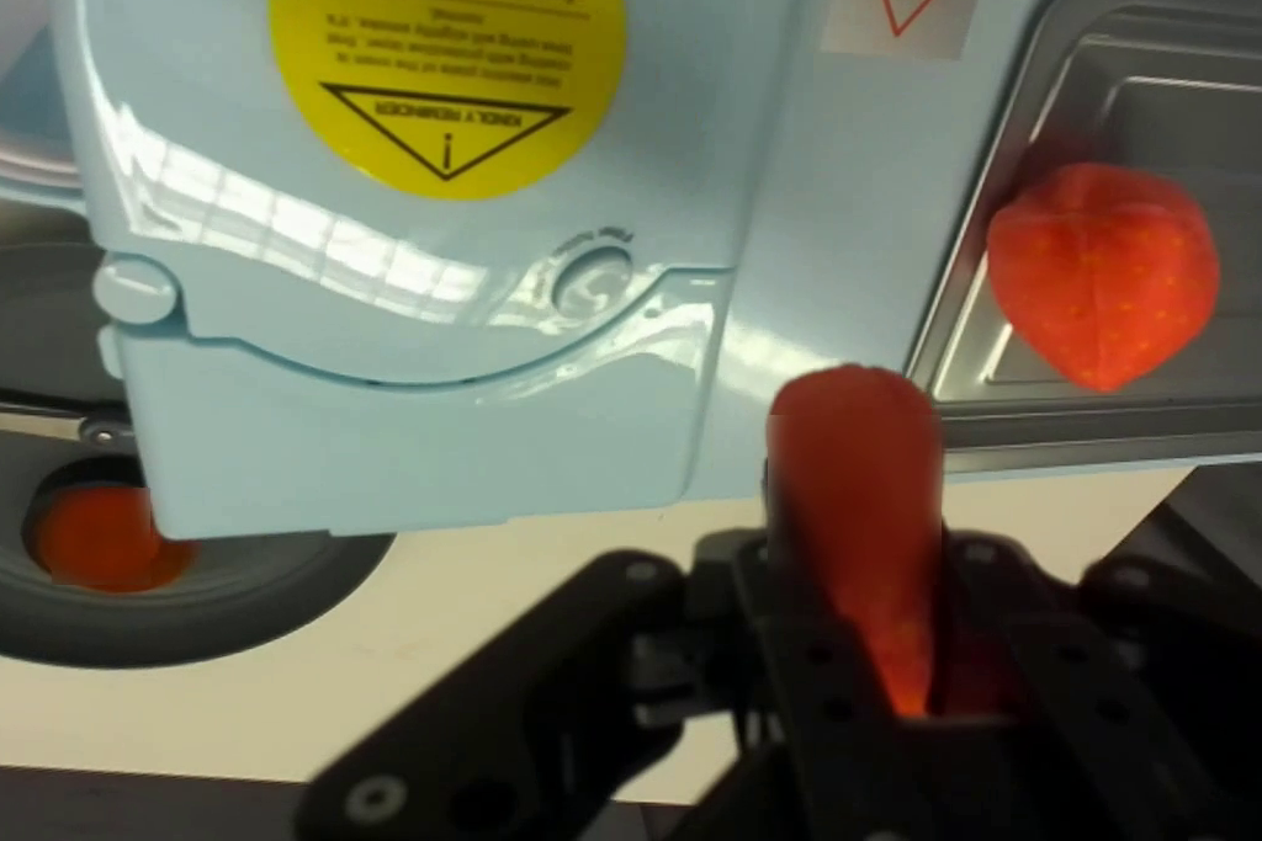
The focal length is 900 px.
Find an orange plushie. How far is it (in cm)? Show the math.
Location: (1102, 245)
Endpoints: (1039, 182), (1174, 352)
Size in pixels = √((1174 − 1039)² + (352 − 182)²) = 217 px
Real size ≈ 5.3 cm
Distance from the camera = focal length × real size ÷ size in pixels = 900 × 5.3 ÷ 217 = 22.0 cm
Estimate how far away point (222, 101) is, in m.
0.168
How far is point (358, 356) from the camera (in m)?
0.206
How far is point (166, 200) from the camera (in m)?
0.176
